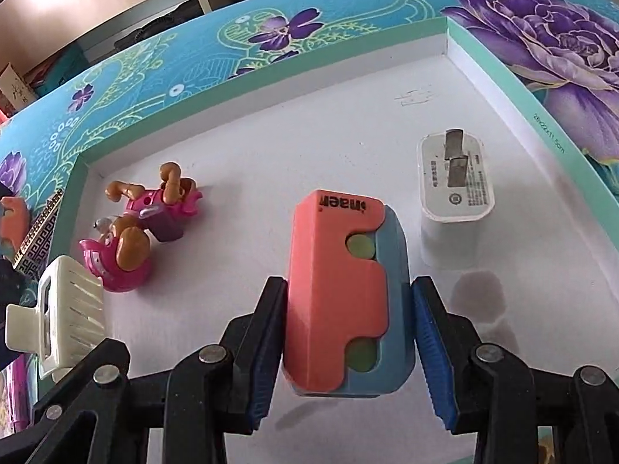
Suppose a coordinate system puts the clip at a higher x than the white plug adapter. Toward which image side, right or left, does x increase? left
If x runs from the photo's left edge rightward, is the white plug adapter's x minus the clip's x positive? yes
